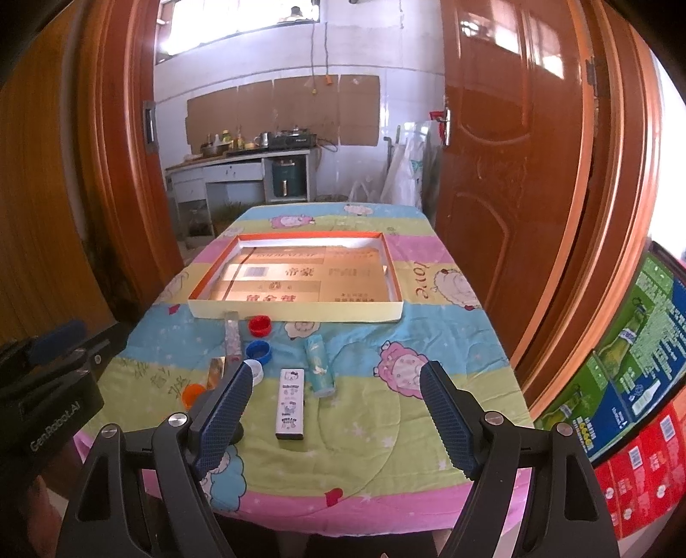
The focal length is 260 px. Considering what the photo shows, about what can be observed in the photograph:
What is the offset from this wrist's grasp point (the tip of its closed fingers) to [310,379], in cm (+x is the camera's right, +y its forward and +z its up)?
(-3.1, 13.9, -5.3)

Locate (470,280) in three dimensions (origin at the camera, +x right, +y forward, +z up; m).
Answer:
(0.490, 0.899, 0.052)

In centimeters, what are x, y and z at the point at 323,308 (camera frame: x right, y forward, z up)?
(-1.8, 33.2, -1.8)

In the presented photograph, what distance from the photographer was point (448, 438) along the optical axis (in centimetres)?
7.7

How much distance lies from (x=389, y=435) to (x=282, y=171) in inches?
76.71

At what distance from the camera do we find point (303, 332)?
33.2 centimetres

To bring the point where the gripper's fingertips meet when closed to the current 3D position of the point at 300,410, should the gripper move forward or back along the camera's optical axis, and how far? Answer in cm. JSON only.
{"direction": "forward", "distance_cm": 10.0}

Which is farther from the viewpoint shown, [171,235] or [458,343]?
[171,235]

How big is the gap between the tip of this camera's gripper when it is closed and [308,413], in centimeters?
13.8

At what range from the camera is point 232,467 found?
185 millimetres

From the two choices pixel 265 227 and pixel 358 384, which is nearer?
pixel 358 384

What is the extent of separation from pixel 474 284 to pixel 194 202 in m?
2.122

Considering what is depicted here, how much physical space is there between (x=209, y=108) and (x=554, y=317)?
2.791 m

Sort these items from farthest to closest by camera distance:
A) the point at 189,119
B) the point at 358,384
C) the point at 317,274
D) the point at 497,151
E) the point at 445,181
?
the point at 189,119, the point at 445,181, the point at 497,151, the point at 317,274, the point at 358,384

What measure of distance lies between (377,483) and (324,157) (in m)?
2.269

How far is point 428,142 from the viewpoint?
192.1cm

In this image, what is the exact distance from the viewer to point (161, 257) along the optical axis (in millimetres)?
408

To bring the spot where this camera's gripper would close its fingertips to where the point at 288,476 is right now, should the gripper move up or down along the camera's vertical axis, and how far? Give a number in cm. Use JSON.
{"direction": "down", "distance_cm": 11.8}

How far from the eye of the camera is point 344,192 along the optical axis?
220.3cm

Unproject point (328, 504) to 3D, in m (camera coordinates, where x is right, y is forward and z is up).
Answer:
(-0.008, 0.163, -0.168)

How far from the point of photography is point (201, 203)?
6.228 feet

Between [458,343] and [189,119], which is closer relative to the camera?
[458,343]

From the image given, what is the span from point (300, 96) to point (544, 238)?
2165mm

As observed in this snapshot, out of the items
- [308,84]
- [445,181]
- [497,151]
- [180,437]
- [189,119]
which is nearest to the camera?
[180,437]

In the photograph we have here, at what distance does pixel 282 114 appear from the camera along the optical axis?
1866mm

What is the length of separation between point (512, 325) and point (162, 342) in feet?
2.628

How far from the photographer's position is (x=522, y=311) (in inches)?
22.71
